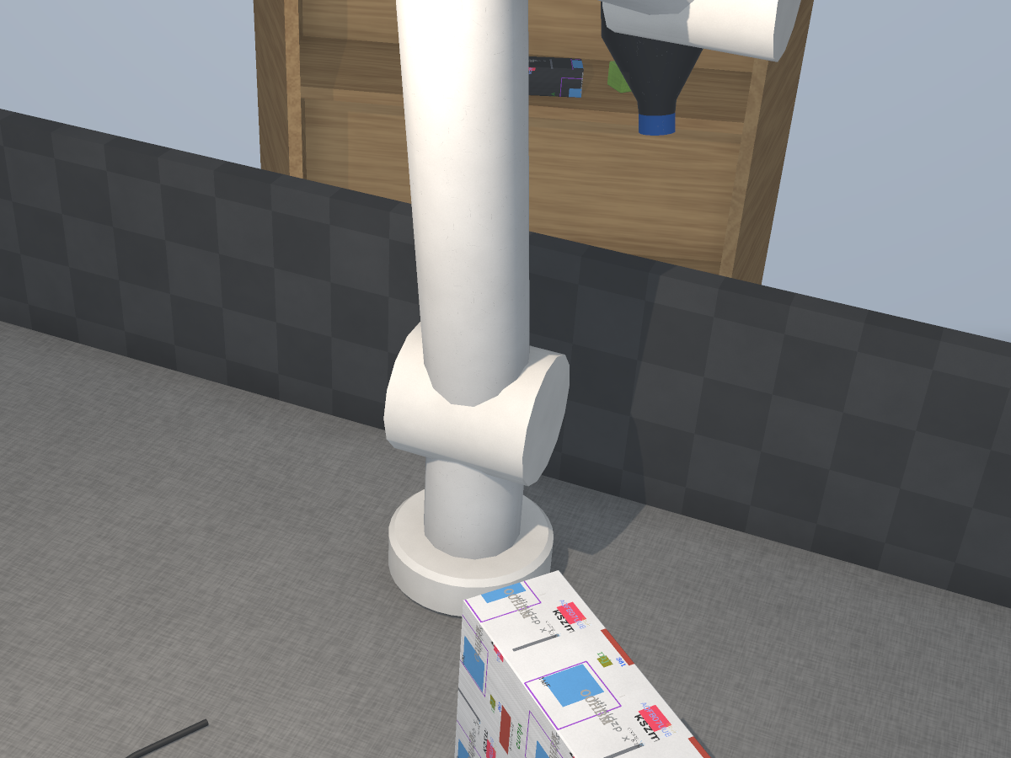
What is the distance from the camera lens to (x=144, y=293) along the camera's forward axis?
114.3cm

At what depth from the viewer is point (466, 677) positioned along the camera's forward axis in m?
0.731

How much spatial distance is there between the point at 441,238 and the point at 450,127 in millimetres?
77

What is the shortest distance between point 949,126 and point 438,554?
7.250 feet

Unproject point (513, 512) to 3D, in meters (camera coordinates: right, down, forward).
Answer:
(0.006, 0.092, 0.933)

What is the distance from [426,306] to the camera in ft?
2.701

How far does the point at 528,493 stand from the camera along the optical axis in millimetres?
1060

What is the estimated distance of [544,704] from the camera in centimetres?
65.2

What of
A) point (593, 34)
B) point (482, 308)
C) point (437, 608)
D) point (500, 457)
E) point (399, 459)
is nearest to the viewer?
point (482, 308)

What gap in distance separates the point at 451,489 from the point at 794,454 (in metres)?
0.258

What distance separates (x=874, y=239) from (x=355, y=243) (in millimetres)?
2152

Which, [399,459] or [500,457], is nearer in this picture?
[500,457]

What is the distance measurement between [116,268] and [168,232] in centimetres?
7.3

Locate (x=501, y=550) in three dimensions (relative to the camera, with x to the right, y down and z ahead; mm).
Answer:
(-3, 120, 943)

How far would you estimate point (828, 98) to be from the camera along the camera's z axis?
2.801 metres

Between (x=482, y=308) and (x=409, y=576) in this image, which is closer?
(x=482, y=308)

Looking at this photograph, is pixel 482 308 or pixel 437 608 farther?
pixel 437 608

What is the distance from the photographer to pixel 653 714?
65.0 centimetres

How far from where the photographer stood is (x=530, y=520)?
3.205ft

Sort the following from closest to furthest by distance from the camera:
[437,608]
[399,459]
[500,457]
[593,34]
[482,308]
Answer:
[482,308] → [500,457] → [437,608] → [399,459] → [593,34]

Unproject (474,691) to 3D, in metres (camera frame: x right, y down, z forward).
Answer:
(-0.016, 0.167, 0.724)

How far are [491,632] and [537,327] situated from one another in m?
0.363

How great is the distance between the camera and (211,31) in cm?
282.0
